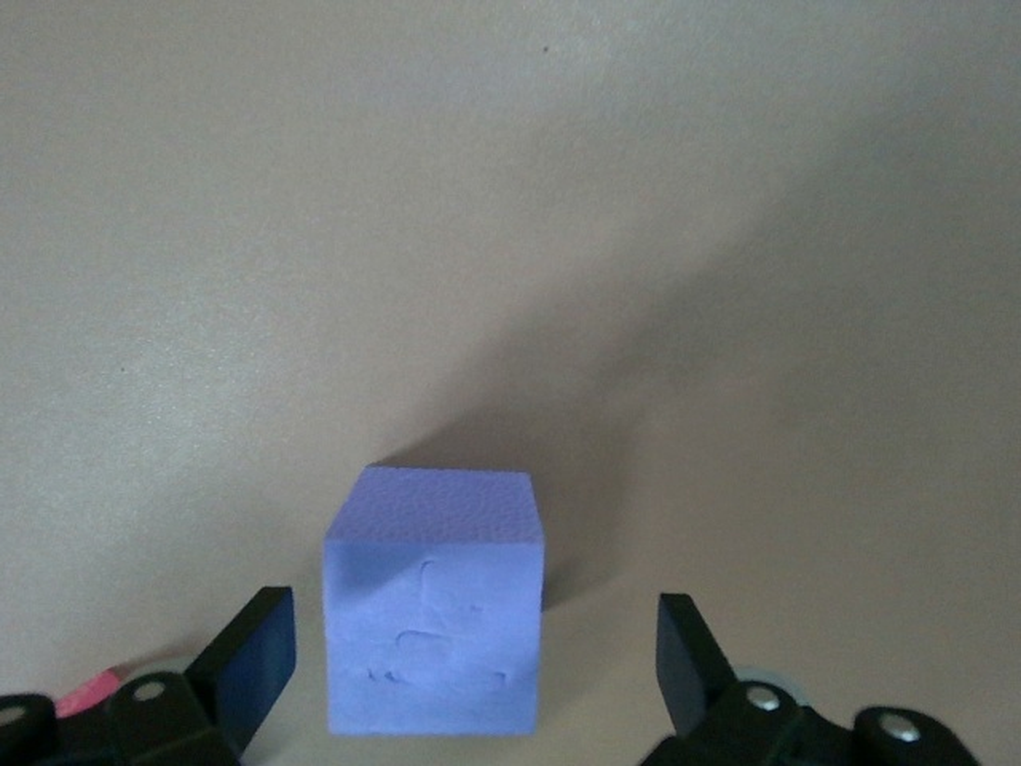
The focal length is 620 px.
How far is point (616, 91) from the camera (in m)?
0.193
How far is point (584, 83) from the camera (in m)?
0.192
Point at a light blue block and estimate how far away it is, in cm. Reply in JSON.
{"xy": [431, 551], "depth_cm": 16.3}
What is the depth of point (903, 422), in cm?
22.3
